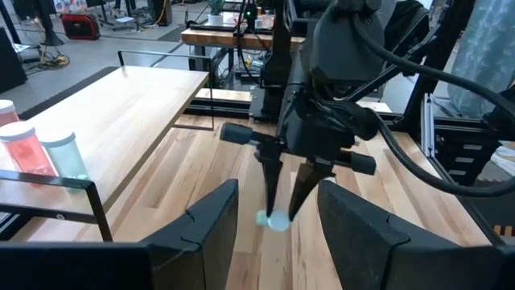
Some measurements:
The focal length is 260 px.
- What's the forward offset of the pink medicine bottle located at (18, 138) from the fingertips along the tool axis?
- 4.9 in
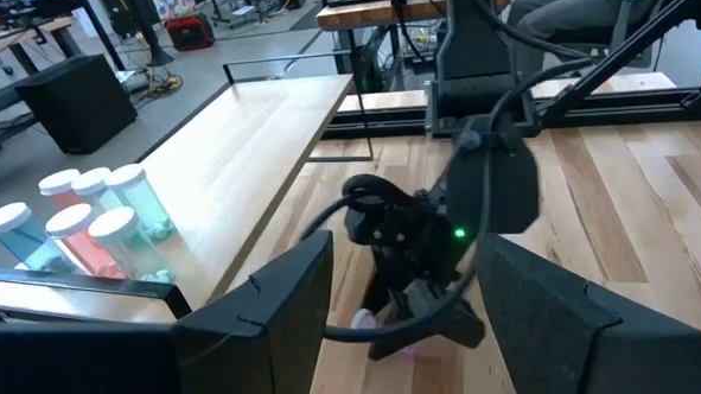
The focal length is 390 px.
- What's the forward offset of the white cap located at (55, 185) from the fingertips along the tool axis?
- 6.5 in
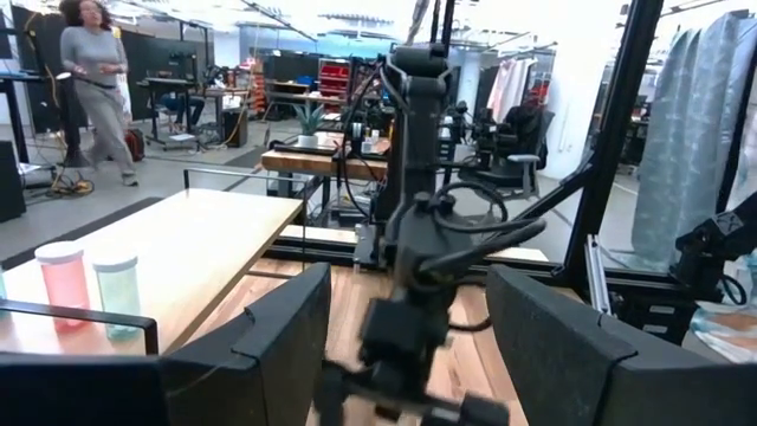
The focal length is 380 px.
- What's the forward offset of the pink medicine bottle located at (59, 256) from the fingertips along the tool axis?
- 5.4 in
